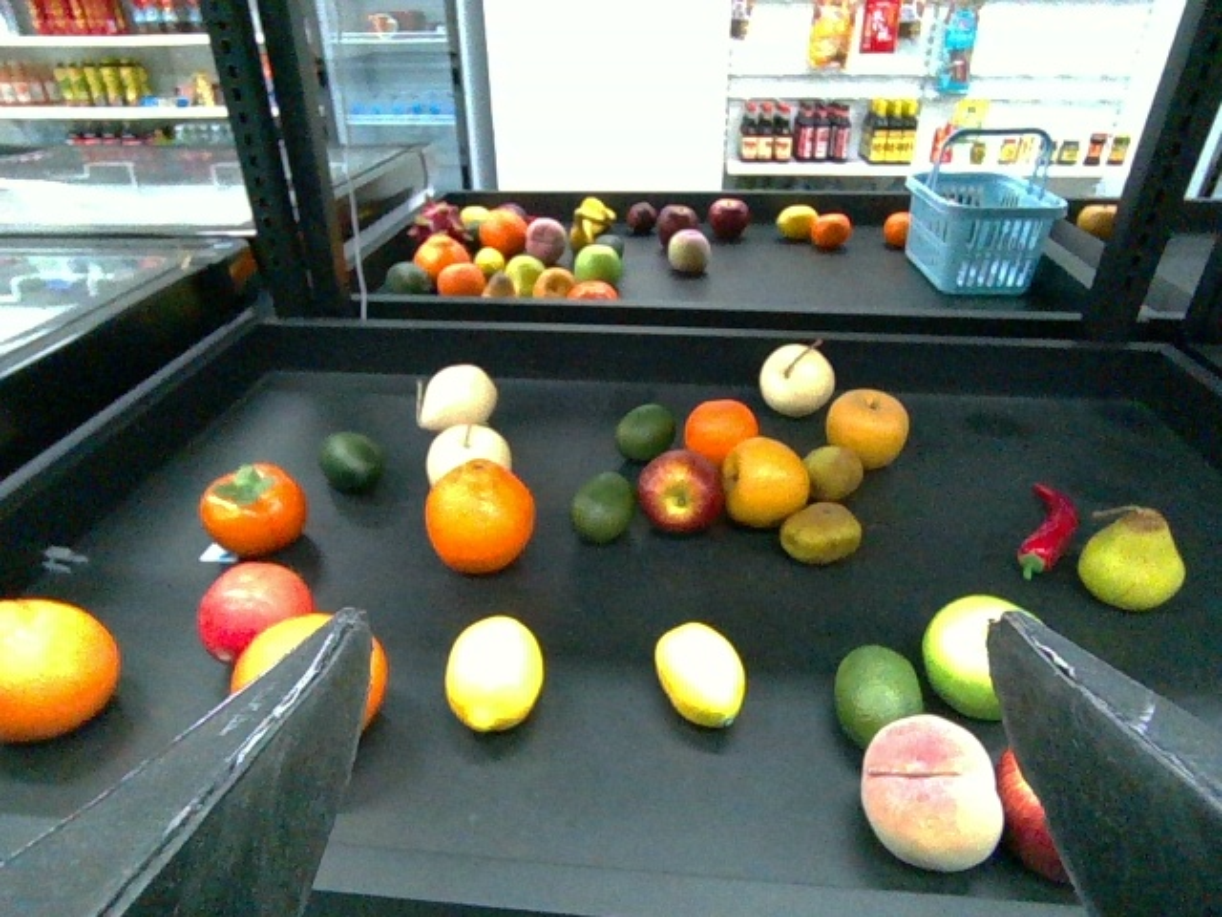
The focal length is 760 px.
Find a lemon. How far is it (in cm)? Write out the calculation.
Pixel: (493, 667)
Edges: (494, 616), (494, 730)
Apparent size = 730 - 616 = 114 px
Physical size ~ 8.4 cm
Depth = focal length * physical size / apparent size = 760 * 8.4 / 114 = 56.0 cm
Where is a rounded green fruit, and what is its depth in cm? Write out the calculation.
Pixel: (350, 457)
Edges: (319, 462), (384, 462)
Apparent size = 384 - 319 = 65 px
Physical size ~ 6.6 cm
Depth = focal length * physical size / apparent size = 760 * 6.6 / 65 = 77.2 cm
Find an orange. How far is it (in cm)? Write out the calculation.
Pixel: (62, 663)
Edges: (60, 602), (60, 734)
Apparent size = 734 - 602 = 132 px
Physical size ~ 9.0 cm
Depth = focal length * physical size / apparent size = 760 * 9.0 / 132 = 51.8 cm
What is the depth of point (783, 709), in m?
0.563
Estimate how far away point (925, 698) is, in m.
0.571
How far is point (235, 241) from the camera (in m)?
1.159
